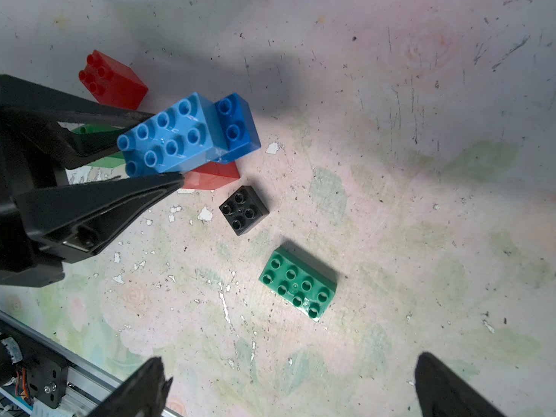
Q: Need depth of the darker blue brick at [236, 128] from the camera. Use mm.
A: 160
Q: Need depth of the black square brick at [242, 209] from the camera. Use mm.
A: 234
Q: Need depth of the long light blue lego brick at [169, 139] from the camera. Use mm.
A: 148
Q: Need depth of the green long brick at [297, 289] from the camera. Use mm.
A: 227
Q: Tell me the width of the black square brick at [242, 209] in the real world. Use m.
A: 0.036
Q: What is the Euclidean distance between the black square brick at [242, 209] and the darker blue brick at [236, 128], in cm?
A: 8.7
